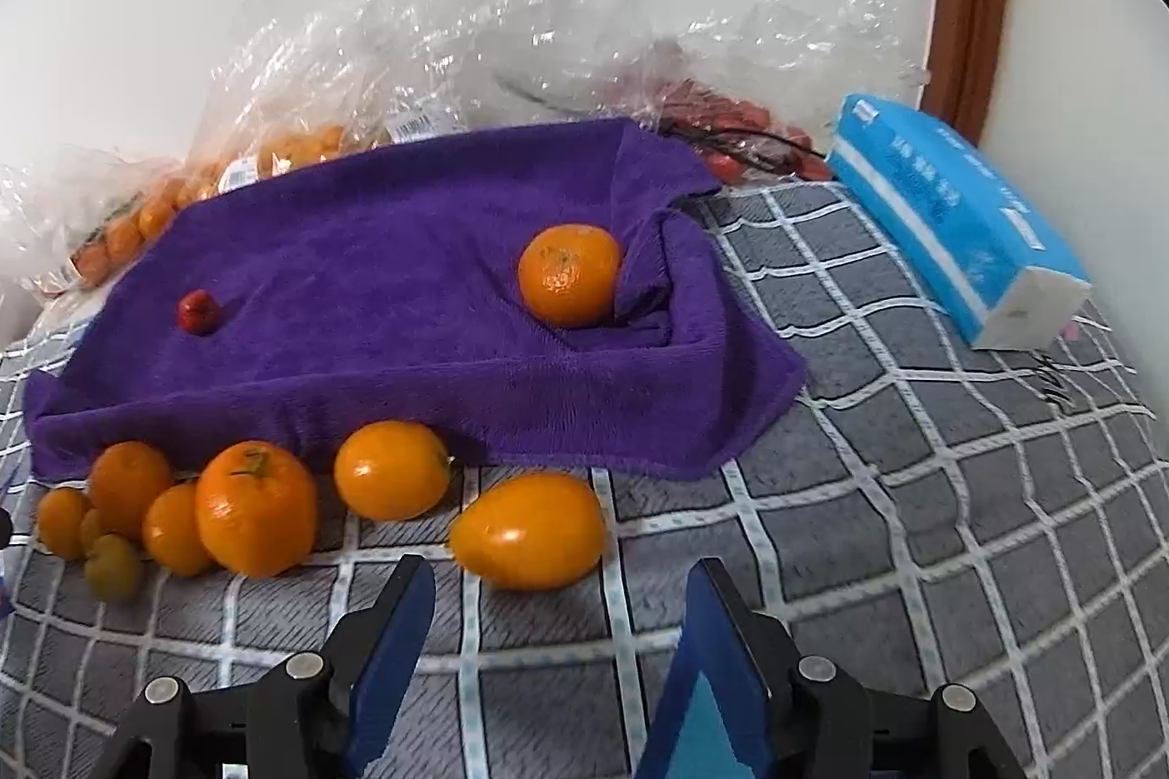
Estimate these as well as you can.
Input: For an observer opposite the camera and looking at it, does the whole blue tissue pack at column 959, row 220 appear to the right of the egg-shaped orange fruit at column 527, row 529?
Output: no
Input: Would it be wrong to deny that the egg-shaped orange fruit at column 527, row 529 is to the right of the whole blue tissue pack at column 959, row 220, from the camera's perspective?
Output: no
Input: Right or left: which direction should I push the purple towel at column 383, row 269 to widen its gap from the photo's centre line?
Output: left
Input: If this photo were mirrored side-to-side, on which side of centre would the purple towel at column 383, row 269 be: left or right?
Output: right
